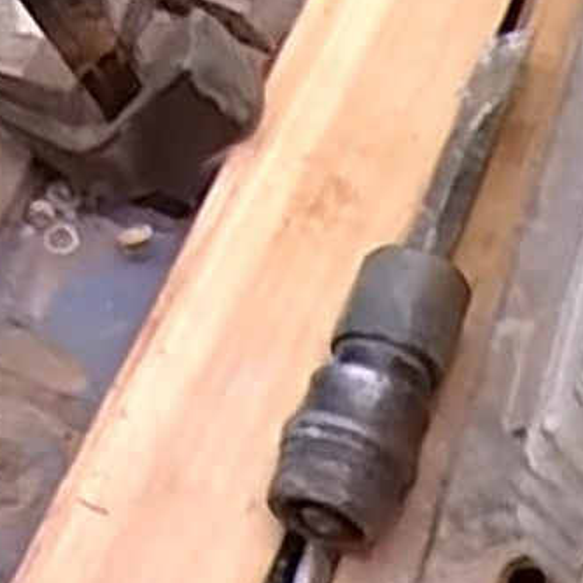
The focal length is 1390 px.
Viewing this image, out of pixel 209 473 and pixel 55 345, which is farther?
pixel 55 345

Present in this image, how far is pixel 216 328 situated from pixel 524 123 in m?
0.150

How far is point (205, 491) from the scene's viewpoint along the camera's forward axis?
483mm

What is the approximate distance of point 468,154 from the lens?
524mm

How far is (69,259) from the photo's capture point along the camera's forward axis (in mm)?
576

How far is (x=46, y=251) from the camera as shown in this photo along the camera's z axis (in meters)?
0.578

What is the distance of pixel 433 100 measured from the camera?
0.563 metres

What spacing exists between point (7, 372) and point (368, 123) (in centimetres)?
17.5

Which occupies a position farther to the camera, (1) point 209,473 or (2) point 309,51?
(2) point 309,51

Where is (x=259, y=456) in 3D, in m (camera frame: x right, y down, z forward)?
(-0.011, 0.058, 0.490)

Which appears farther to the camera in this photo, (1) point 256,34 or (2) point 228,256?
(1) point 256,34

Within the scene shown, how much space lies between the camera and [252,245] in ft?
1.726

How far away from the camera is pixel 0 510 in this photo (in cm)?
52.1

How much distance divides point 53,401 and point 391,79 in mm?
187

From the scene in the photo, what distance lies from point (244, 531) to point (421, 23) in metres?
0.232

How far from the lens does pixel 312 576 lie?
0.477 metres

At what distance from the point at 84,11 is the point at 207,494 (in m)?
0.182

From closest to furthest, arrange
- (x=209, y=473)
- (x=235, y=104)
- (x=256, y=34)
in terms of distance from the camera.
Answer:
(x=209, y=473), (x=235, y=104), (x=256, y=34)

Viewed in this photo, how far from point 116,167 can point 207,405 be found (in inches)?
4.60

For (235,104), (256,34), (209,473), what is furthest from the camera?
(256,34)

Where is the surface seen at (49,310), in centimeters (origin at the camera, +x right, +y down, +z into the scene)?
(-9.8, 0.8, 56.0)

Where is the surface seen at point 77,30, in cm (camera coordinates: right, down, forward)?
(-8.0, -9.8, 51.4)

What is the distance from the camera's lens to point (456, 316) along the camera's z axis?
1.630ft
